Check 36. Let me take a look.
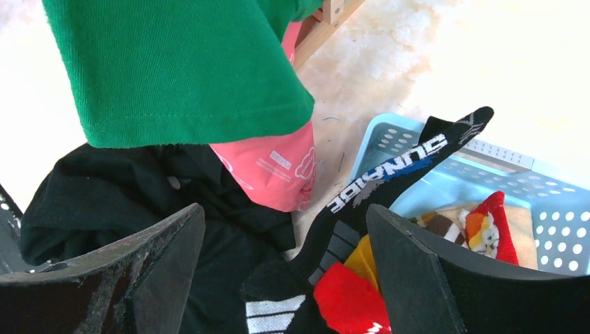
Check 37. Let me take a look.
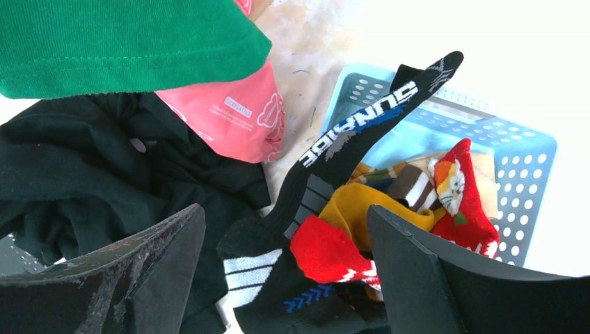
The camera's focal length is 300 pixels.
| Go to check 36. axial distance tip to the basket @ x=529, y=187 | 9.3 cm |
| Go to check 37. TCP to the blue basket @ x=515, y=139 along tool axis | 13.1 cm |
